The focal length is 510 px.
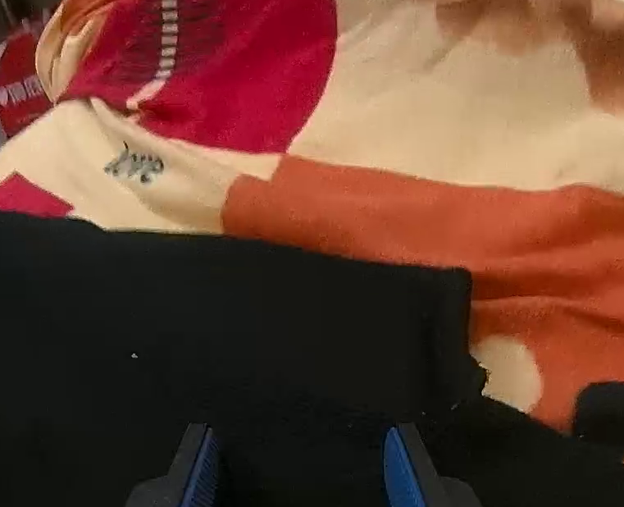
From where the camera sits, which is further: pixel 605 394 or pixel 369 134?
pixel 369 134

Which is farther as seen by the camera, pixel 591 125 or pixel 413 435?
pixel 591 125

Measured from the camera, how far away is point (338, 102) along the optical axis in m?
0.25

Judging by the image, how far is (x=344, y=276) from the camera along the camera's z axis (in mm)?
153

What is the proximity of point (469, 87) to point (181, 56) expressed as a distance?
191 mm

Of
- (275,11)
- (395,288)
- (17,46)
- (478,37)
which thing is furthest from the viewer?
(17,46)

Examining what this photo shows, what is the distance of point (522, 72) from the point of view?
214 millimetres

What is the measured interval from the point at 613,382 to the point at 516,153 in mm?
109

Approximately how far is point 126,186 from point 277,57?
11.5cm

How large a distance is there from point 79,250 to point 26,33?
1574 mm

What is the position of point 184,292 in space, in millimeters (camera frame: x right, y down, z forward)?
(-41, 12, 158)

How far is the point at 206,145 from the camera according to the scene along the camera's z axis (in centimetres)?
25.3

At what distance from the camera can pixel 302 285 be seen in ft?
0.50

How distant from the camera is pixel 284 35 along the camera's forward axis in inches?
10.93

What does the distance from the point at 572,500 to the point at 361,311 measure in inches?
3.06

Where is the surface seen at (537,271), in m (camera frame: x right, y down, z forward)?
(0.078, 0.005, 0.162)

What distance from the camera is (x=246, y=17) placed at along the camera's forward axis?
0.955 ft

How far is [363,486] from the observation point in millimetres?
109

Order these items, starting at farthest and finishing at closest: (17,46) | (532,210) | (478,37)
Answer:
(17,46)
(478,37)
(532,210)

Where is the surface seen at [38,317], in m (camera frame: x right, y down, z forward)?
(-0.099, 0.021, 0.162)

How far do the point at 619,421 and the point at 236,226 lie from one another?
0.489 ft

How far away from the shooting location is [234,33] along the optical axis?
295mm

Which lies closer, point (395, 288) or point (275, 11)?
point (395, 288)
